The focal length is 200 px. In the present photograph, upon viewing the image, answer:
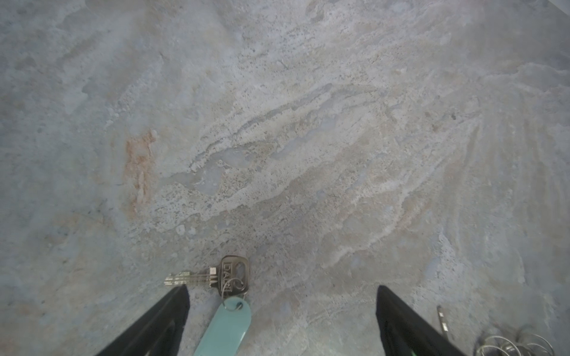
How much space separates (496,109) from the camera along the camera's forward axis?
201 millimetres

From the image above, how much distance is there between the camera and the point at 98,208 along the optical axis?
126 millimetres

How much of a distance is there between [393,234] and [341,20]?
0.185m

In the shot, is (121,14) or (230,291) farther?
(121,14)

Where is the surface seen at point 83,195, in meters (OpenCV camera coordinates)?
(-0.125, 0.008, 0.126)

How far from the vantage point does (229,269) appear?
0.433 ft

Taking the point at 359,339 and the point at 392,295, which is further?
the point at 359,339

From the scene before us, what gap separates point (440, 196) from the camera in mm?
171

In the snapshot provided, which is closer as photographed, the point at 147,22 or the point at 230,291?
the point at 230,291

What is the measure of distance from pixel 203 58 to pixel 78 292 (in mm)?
167

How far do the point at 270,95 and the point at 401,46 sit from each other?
14.3cm

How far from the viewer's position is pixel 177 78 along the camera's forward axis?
0.149 meters

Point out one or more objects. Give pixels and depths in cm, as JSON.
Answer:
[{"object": "silver key", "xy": [234, 274], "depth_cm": 13.2}, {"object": "table", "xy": [278, 123], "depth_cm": 15.7}]

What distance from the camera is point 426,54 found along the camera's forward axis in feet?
0.649

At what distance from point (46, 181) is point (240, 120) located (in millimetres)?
127

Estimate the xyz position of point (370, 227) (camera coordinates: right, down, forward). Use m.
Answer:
(0.069, 0.034, 0.155)

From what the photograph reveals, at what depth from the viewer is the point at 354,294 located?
0.470 ft

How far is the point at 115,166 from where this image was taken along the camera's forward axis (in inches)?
5.20
